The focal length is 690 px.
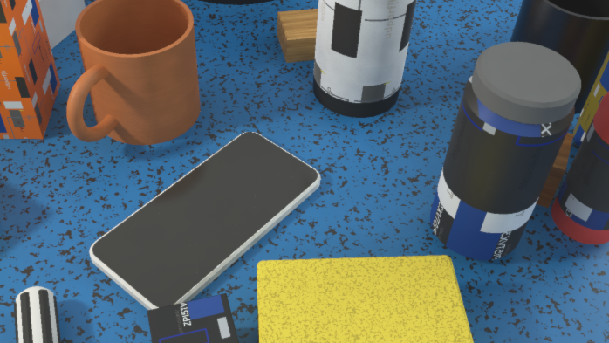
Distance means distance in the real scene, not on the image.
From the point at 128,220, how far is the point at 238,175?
0.079 metres

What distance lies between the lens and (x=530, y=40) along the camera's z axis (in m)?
0.519

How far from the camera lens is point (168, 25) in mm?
512

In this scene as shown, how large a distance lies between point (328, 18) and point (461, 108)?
0.142 metres

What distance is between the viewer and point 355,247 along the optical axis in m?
0.447

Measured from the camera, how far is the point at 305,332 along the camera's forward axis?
1.190 feet

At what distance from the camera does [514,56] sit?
1.225ft

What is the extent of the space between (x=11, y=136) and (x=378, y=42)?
0.269 metres

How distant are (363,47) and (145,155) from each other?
172 millimetres

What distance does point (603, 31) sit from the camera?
48.9 centimetres

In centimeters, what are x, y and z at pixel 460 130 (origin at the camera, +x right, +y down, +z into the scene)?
(8.8, -2.3, 38.9)

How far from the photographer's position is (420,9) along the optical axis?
640 mm

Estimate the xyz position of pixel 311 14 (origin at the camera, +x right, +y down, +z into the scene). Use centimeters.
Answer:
(0.6, -13.2, 58.3)

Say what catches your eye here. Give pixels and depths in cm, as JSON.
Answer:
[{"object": "phone", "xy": [204, 221], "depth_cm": 44.5}, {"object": "mug", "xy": [136, 82], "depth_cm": 45.9}, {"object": "jar", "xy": [502, 147], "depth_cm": 36.8}]

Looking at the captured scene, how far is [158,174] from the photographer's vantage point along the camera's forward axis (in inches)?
18.99
